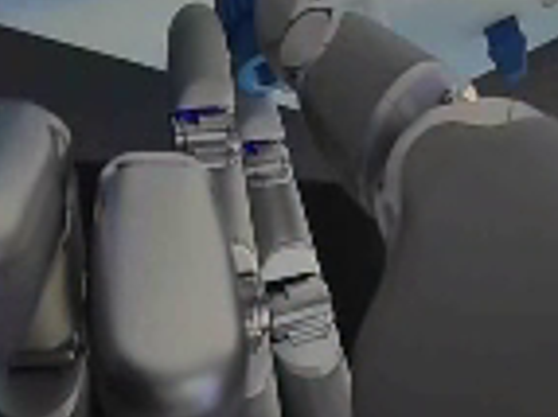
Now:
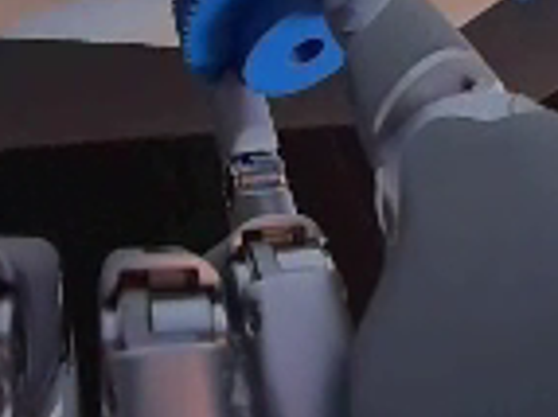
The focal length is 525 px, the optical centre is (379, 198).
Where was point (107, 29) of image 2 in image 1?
[115, 40]
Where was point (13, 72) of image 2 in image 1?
[2, 66]
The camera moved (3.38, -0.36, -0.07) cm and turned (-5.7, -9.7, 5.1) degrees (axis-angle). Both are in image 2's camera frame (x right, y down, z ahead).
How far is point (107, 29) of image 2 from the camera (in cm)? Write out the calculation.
Same point in image 1: (115, 40)
Lens distortion: too large to triangulate
Depth ≈ 17.8 cm
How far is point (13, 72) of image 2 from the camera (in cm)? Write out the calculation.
Same point in image 1: (2, 66)
Lens distortion: too large to triangulate
Depth ≈ 17.8 cm
